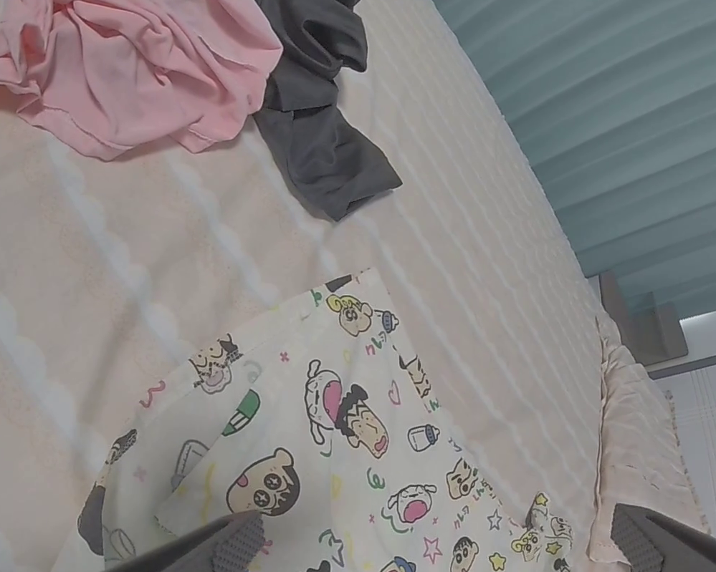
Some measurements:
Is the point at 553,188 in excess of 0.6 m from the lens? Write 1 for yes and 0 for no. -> 1
